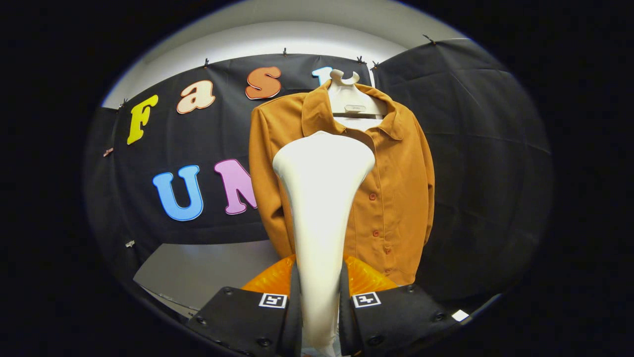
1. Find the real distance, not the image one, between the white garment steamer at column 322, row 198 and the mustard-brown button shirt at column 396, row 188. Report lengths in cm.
27.0 cm
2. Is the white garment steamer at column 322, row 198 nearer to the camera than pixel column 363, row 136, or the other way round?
the white garment steamer at column 322, row 198
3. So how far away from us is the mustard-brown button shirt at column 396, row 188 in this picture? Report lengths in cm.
32.4 cm
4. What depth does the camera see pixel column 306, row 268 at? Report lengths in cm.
10.3 cm
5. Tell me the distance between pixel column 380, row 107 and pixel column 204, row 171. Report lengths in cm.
80.9 cm
